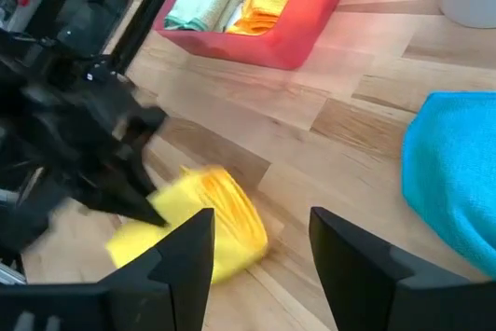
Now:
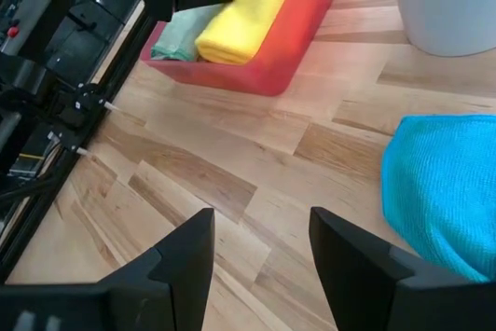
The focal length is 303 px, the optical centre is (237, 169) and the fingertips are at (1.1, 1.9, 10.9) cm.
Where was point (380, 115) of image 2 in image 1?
[404, 91]
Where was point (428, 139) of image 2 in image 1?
[456, 117]
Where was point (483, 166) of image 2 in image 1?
out of view
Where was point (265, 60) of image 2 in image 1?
[283, 31]
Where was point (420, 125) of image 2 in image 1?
[448, 102]
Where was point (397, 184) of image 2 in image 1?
[419, 163]
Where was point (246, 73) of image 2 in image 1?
[263, 45]
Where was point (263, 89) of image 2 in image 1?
[280, 62]
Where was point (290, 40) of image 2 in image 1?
[310, 10]
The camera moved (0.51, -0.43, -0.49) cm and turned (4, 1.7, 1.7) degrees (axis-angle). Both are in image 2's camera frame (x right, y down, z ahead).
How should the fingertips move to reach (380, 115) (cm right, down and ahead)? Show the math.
In image 1: (404, 91)
Lens distortion: small
Corrected for the turn = (404, 91) rotated by (-4, -1.7, -1.7) degrees = (388, 110)
Parallax in x = 388 − 380 = 8 px, too small to triangulate
Depth by eye ≈ 26.4 cm
Right of the camera = (x − centre x) × depth / focal length = (380 − 237) × 26.4 / 303 = 12.5 cm
Down from the camera = (y − centre y) × depth / focal length = (115 − 169) × 26.4 / 303 = -4.7 cm
Offset = (right, down, depth) − fingertips = (12.5, -4.7, 26.4) − (1.1, 1.9, 10.9) = (11.4, -6.6, 15.5) cm
Between the fingers? no
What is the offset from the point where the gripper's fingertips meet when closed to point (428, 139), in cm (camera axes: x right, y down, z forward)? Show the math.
In image 1: (456, 117)
Lens distortion: small, but there's too little parallax to triangulate reliably
Depth by eye ≈ 22.3 cm
Right of the camera = (x − centre x) × depth / focal length = (428 − 237) × 22.3 / 303 = 14.1 cm
Down from the camera = (y − centre y) × depth / focal length = (139 − 169) × 22.3 / 303 = -2.2 cm
Offset = (right, down, depth) − fingertips = (14.1, -2.2, 22.3) − (1.1, 1.9, 10.9) = (13.0, -4.1, 11.4) cm
Between the fingers? no
